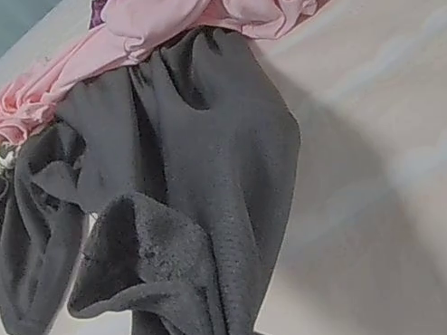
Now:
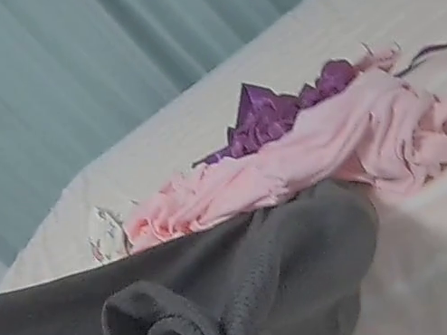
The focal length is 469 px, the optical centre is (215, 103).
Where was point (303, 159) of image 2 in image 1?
[159, 8]
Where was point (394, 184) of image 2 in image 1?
[264, 27]
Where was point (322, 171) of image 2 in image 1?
[184, 21]
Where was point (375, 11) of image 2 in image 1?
out of view
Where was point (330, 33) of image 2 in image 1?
out of view
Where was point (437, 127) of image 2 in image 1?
out of view
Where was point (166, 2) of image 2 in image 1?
out of view
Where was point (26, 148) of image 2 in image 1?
out of view
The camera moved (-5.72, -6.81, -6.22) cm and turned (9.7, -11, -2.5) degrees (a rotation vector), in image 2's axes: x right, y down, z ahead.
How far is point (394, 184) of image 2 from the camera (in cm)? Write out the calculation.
Same point in image 1: (264, 27)
Lens distortion: too large to triangulate
Depth by eye ≈ 40.3 cm
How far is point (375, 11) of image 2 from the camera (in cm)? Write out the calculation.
Same point in image 1: out of view, so can't triangulate
Depth by eye ≈ 79.6 cm
